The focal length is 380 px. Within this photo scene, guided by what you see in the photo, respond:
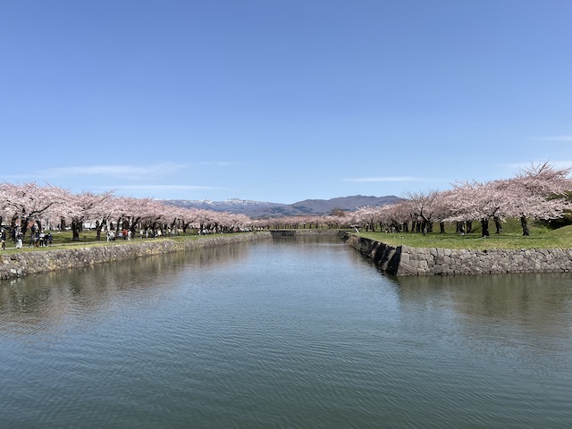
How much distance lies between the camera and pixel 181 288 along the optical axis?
2592 centimetres

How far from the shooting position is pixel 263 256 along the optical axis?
52.6 metres

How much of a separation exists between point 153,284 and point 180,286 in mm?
2358

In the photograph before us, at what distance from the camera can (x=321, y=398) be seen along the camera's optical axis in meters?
9.80

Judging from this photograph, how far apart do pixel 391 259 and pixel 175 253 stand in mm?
34406

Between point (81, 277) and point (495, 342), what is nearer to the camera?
point (495, 342)

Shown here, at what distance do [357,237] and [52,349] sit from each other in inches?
2287

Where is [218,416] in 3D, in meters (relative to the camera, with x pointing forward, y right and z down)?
(8.94, -1.60, 4.81)

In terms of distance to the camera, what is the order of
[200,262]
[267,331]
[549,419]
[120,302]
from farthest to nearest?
[200,262] > [120,302] > [267,331] > [549,419]

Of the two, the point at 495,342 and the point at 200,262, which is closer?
the point at 495,342

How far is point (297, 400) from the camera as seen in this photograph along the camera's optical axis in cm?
968

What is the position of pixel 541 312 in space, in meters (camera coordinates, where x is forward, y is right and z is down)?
(17.67, 11.98, 4.59)

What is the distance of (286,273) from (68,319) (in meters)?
19.6

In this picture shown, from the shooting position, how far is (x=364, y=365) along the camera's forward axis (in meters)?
11.9

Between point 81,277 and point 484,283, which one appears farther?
point 81,277

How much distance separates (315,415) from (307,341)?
5189 millimetres

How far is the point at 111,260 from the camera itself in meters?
43.0

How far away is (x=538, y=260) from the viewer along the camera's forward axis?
1165 inches

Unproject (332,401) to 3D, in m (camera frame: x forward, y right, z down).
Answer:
(9.62, 1.20, 4.78)

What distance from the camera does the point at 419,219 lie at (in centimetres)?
6906

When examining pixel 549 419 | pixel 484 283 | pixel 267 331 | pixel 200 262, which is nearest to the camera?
pixel 549 419

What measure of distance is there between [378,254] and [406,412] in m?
32.7

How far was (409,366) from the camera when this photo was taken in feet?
38.3
